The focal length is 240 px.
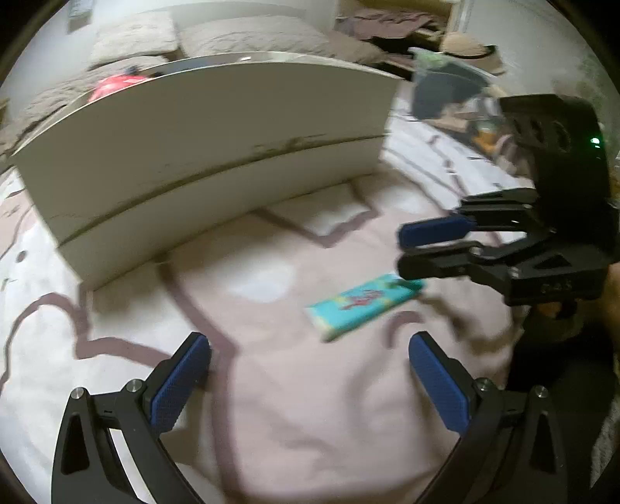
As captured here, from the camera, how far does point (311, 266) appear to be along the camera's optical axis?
0.488 ft

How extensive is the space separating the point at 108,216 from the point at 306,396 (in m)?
0.144

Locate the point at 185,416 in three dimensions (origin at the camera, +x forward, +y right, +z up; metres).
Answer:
(0.083, -0.056, -0.070)

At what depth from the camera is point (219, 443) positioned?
79 millimetres

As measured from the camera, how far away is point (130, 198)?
0.339 ft

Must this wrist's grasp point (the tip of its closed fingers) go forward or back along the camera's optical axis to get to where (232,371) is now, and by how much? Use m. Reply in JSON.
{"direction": "back", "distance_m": 0.029}

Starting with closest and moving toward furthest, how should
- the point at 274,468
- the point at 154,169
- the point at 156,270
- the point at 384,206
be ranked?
the point at 274,468 < the point at 154,169 < the point at 156,270 < the point at 384,206

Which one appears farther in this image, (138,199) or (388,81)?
(388,81)

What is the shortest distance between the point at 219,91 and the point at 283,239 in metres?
0.104

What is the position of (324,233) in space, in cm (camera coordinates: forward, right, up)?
(16.9, 1.2, 2.3)

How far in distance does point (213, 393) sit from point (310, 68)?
0.189 metres

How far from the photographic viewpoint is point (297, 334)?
11.9 centimetres

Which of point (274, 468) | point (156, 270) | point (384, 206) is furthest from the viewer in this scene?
point (384, 206)

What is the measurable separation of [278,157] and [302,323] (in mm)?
110

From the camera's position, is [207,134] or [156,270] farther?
[156,270]

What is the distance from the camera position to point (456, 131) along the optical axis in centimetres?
41.9

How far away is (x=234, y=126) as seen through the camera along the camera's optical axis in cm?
11.6

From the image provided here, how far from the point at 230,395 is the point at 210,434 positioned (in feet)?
0.074

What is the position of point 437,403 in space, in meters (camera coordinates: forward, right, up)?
(0.073, 0.052, -0.055)

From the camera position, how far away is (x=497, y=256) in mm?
95

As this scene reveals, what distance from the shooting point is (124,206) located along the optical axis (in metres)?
0.103

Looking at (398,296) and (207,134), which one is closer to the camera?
(207,134)

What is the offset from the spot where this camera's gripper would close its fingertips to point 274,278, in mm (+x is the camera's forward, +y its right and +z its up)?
(9, -19, 27)

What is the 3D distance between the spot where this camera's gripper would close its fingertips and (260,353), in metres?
0.032

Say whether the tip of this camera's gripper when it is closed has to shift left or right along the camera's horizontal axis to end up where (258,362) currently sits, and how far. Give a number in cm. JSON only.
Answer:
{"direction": "left", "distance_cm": 2.3}

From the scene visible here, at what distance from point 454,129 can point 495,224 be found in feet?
1.528

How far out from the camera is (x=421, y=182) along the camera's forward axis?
24.2 centimetres
